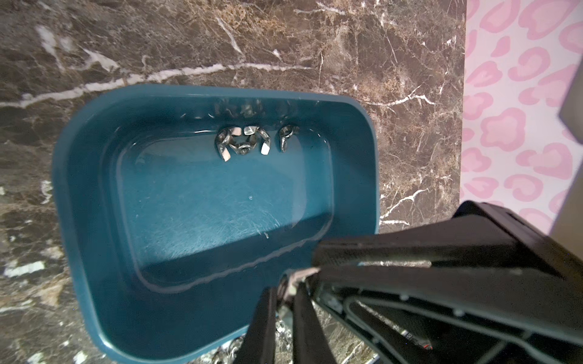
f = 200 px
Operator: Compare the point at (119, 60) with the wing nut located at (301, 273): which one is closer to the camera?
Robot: The wing nut located at (301, 273) is in front.
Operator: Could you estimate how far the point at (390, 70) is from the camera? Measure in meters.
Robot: Around 0.317 meters.
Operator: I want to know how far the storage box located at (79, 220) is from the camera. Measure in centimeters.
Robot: Roughly 11.1 centimeters.
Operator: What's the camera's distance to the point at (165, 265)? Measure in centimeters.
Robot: About 17.8 centimeters from the camera.
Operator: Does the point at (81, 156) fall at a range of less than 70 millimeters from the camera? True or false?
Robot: False.
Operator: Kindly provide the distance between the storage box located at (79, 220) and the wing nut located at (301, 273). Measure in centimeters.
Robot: Around 12.3 centimeters, point to point.
